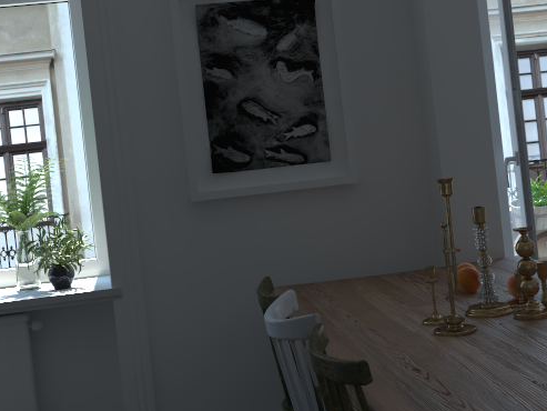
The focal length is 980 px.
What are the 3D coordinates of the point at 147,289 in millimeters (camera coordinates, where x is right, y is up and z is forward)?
(-507, -334, 3962)

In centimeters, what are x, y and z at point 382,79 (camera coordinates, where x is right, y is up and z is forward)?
(45, 52, 403)

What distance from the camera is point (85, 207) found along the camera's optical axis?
4401 mm

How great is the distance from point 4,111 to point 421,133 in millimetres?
1833

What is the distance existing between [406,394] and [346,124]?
2.09m

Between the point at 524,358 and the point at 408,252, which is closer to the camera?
the point at 524,358

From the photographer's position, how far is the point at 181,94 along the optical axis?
12.8 ft

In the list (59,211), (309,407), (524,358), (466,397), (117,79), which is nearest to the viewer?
(466,397)

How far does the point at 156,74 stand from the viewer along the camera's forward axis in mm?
3929

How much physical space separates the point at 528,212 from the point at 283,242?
102cm

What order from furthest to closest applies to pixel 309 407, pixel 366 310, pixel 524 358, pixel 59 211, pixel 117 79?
pixel 59 211 → pixel 117 79 → pixel 366 310 → pixel 309 407 → pixel 524 358

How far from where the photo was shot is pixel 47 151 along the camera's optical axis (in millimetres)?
4370

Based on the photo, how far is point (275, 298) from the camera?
2.91 metres

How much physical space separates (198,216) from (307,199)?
455 mm

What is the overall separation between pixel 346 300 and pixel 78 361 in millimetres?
1317

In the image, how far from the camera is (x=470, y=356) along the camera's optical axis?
2.33 metres

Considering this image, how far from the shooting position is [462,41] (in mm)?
3861

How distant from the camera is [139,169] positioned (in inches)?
155

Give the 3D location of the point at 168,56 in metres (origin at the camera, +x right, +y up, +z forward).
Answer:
(-0.43, 0.60, 3.93)

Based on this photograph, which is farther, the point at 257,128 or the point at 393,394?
the point at 257,128

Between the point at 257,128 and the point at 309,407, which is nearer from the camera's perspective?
the point at 309,407

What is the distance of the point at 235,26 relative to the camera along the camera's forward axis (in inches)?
156

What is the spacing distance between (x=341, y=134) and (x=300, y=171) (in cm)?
23
